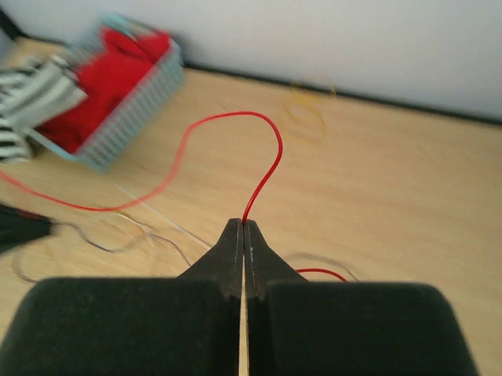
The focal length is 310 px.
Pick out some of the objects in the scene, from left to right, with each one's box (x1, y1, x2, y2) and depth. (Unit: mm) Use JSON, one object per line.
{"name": "black white striped cloth", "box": [0, 56, 86, 163], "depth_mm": 567}
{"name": "light blue plastic basket", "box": [30, 14, 184, 172], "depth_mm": 557}
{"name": "red cloth", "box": [37, 29, 170, 153], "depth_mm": 602}
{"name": "yellow wire", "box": [281, 85, 327, 144], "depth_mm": 616}
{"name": "gray wire", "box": [285, 253, 360, 281], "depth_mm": 492}

